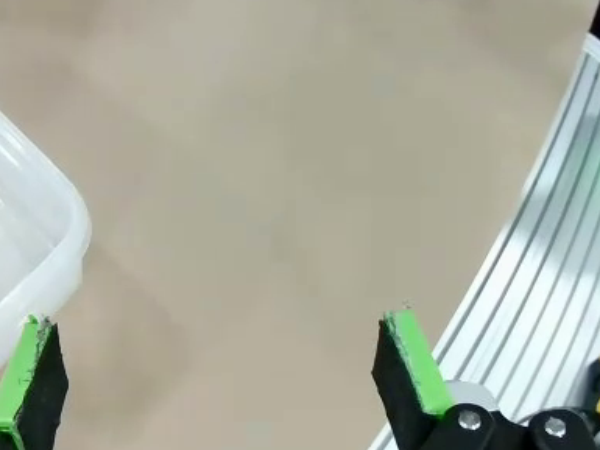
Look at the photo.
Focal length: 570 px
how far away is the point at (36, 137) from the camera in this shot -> 48.7 centimeters.
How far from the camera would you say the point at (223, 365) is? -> 43.4 centimeters.
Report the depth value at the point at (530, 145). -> 59.6 centimeters.
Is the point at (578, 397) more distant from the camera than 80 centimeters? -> No.
